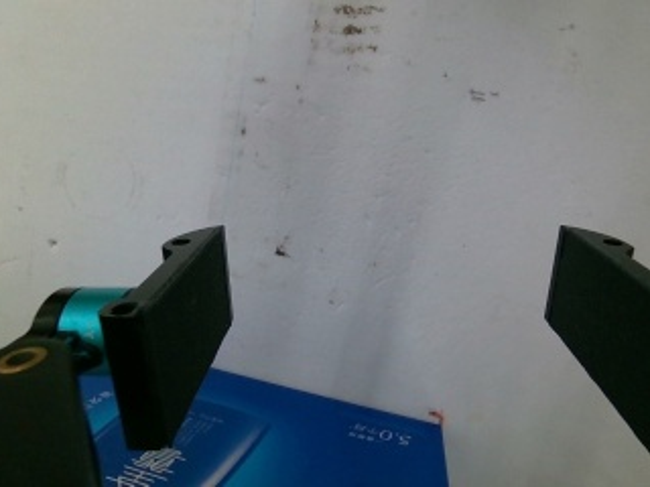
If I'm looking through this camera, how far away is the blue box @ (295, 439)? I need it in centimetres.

Looks like 22 centimetres.

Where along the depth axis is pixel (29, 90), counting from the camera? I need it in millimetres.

Pixel (29, 90) sits about 292 millimetres away.

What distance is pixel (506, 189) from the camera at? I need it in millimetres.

It's about 241 millimetres away.

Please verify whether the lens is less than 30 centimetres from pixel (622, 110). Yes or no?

Yes.

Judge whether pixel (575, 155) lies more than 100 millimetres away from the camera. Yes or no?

Yes.

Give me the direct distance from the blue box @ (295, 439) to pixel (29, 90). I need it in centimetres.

I'd say 27 centimetres.

